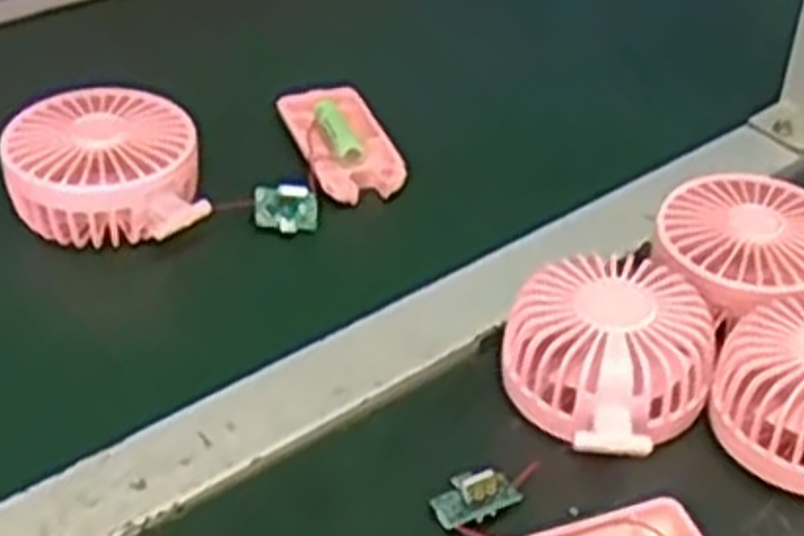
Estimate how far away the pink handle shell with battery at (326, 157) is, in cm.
66.3
